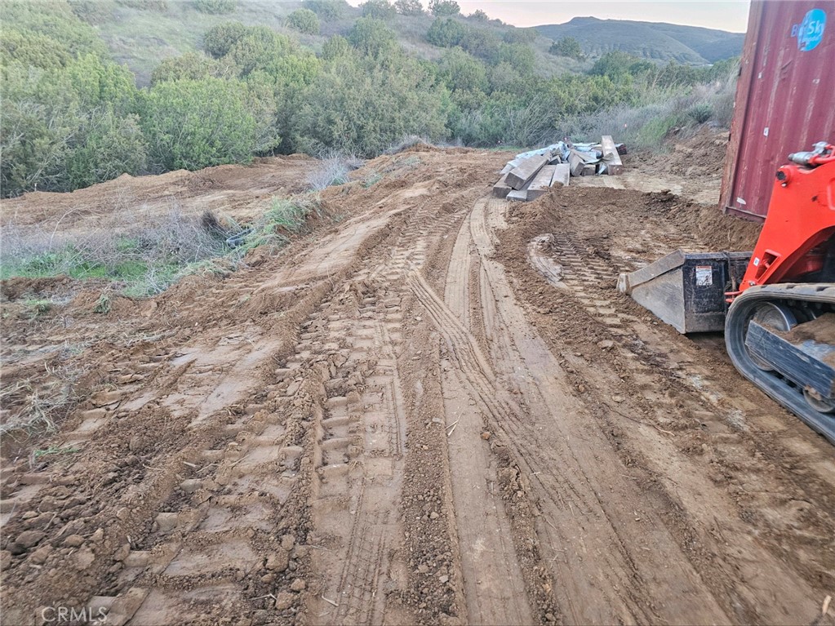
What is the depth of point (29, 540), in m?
2.37
